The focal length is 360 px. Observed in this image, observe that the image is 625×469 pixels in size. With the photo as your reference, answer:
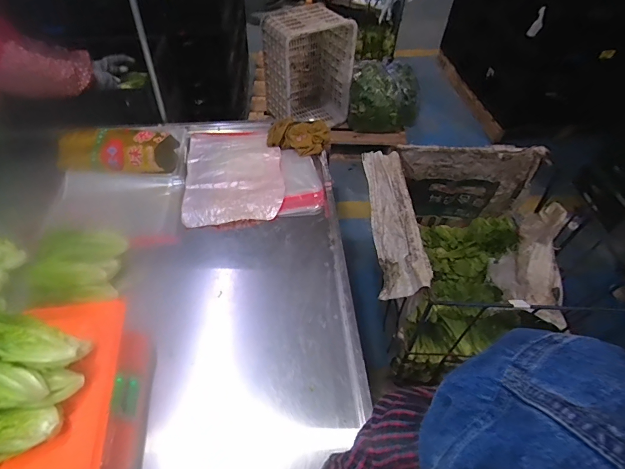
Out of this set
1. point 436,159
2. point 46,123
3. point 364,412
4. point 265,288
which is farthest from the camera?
point 436,159

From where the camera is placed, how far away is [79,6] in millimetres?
1472

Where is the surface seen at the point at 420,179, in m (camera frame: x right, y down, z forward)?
(0.412, -0.214, 1.431)

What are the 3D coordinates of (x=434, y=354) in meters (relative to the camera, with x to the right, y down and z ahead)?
(0.402, 0.399, 1.235)

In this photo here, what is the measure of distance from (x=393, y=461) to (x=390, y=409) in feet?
0.163

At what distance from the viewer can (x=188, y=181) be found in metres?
1.000

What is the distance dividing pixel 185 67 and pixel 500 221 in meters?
1.564

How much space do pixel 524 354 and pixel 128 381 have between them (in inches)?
25.54

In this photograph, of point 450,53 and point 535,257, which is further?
point 450,53

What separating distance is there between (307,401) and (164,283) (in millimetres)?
405

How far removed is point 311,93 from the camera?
222.5 cm

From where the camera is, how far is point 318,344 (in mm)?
745

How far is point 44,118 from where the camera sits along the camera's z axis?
1.041 metres

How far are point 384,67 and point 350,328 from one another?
5.391 feet

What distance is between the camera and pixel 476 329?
1.280m

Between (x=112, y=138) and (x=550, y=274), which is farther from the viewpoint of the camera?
(x=550, y=274)

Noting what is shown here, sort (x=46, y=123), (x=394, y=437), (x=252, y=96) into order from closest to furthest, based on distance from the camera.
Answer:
1. (x=394, y=437)
2. (x=46, y=123)
3. (x=252, y=96)

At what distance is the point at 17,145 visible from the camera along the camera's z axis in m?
1.019

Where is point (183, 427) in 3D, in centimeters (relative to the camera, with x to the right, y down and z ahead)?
(-23.8, 35.3, 64.4)

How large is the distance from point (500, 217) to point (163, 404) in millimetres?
1394

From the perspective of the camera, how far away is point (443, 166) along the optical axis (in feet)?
4.469

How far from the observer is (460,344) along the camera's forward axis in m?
1.266
